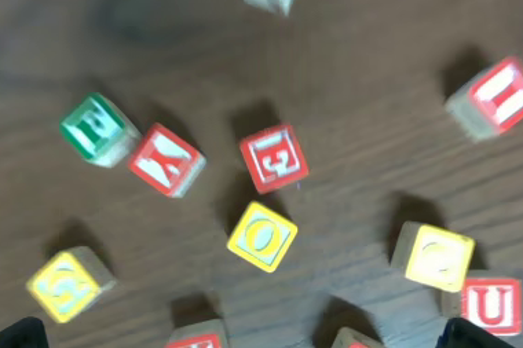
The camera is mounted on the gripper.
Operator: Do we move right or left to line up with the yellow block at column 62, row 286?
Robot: left
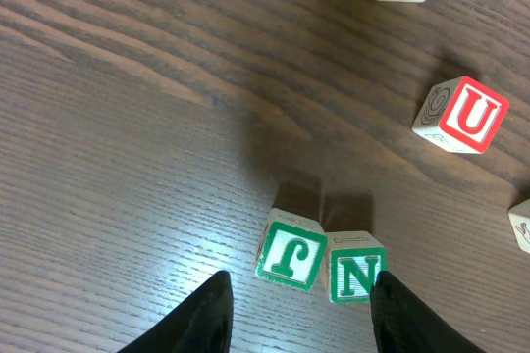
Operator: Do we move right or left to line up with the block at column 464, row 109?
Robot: right
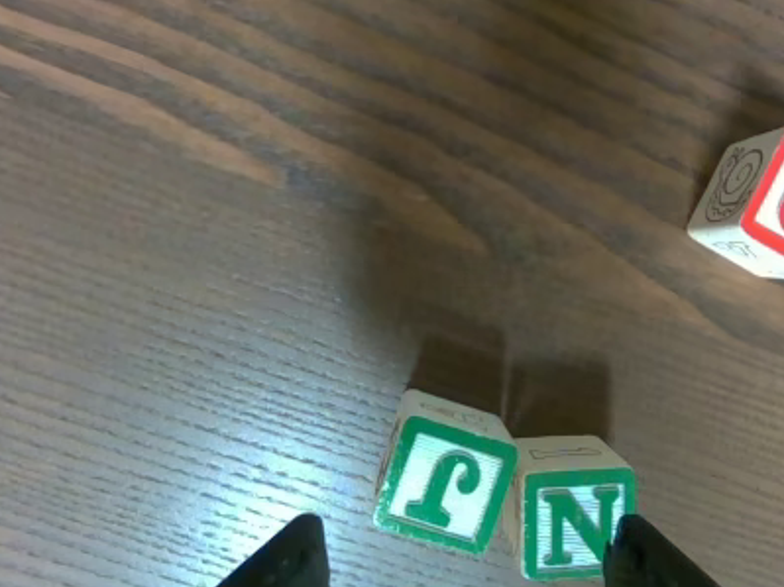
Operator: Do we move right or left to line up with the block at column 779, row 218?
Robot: right
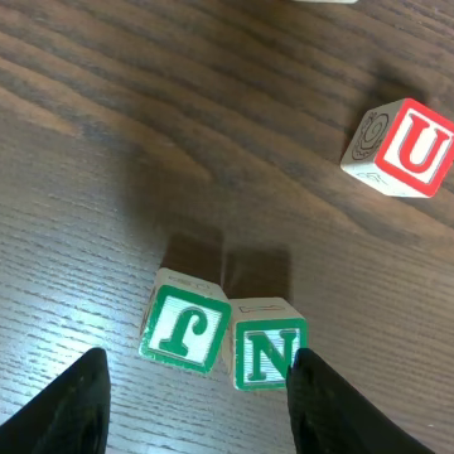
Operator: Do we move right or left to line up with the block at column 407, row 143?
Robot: right
